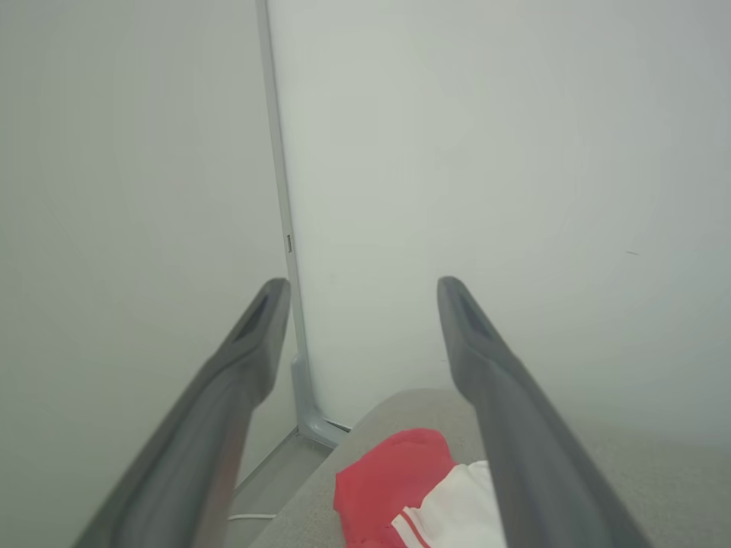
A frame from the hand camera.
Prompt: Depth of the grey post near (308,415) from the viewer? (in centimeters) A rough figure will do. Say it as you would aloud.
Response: ninety-four centimetres

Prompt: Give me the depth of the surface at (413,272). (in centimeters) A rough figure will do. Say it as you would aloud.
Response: sixty-nine centimetres

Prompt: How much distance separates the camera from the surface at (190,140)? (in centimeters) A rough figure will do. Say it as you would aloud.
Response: fifty-nine centimetres

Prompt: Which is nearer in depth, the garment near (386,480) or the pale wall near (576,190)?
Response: the garment

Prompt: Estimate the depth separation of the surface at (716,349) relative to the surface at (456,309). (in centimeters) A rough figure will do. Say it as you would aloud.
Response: thirty-eight centimetres

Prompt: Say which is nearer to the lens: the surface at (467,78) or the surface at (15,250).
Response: the surface at (15,250)

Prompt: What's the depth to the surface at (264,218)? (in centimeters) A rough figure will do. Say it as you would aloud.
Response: seventy-four centimetres

